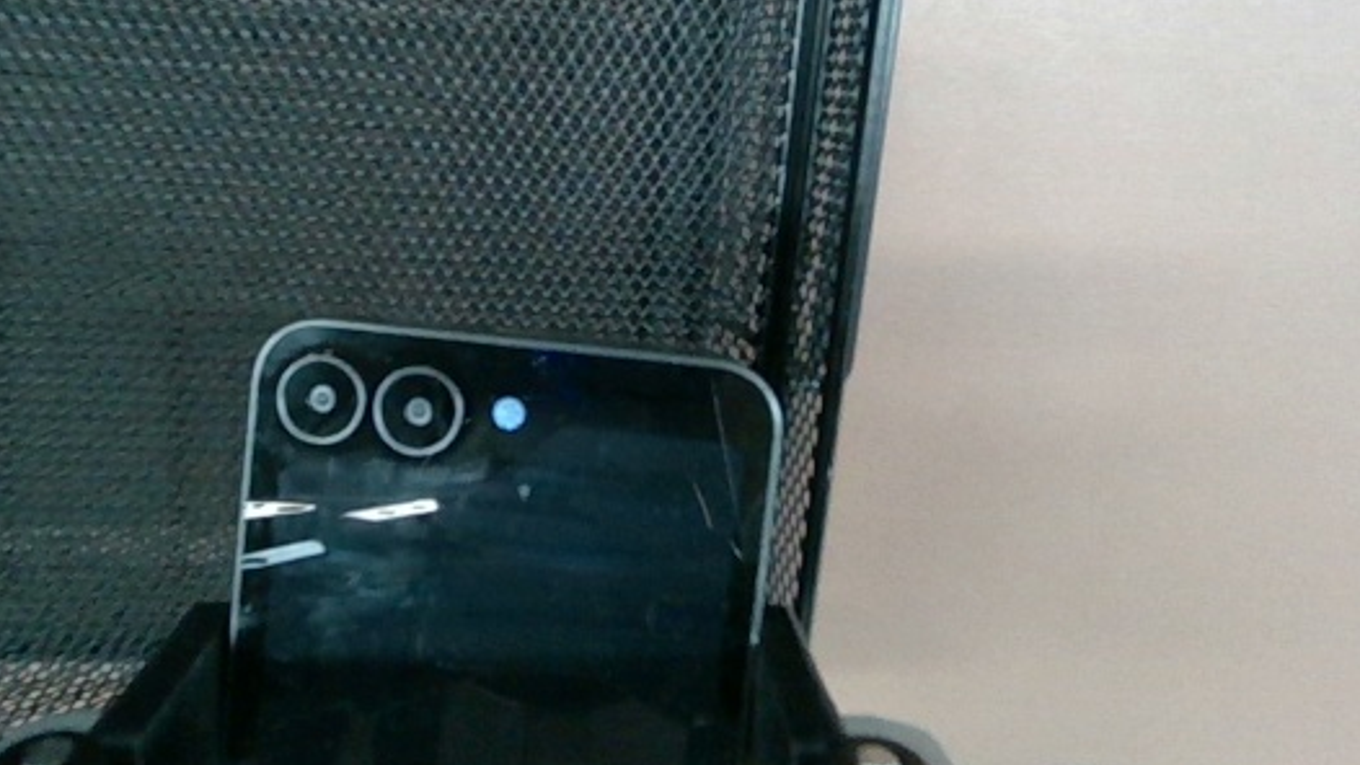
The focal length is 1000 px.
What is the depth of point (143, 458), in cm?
31.0
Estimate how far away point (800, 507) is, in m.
0.184
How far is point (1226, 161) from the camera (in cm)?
33.4
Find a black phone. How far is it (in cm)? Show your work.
Position in the image: (497, 593)
Edges: (235, 601), (750, 649)
Size in the image = √((750 − 235)² + (649 − 601)²) = 517 px
Actual size ≈ 7.2 cm
Distance from the camera = focal length × actual size / size in the image = 1000 × 7.2 / 517 = 13.9 cm
